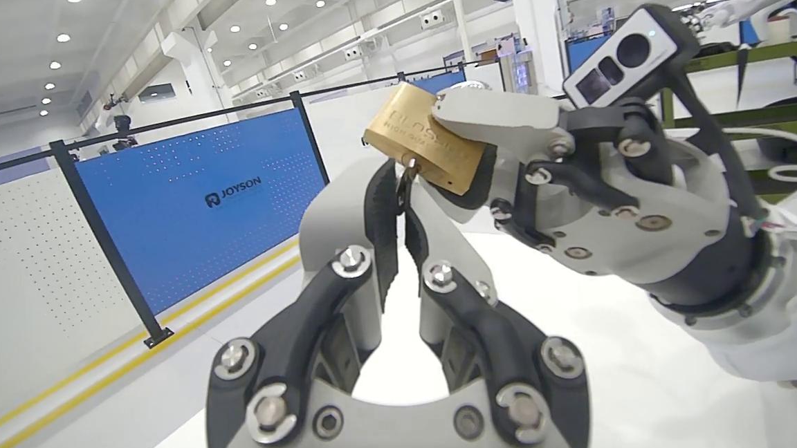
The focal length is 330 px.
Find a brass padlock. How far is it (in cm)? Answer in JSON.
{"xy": [404, 129], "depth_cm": 12.6}
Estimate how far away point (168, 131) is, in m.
1.964
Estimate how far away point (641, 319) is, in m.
0.407
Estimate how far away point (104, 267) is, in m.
1.642
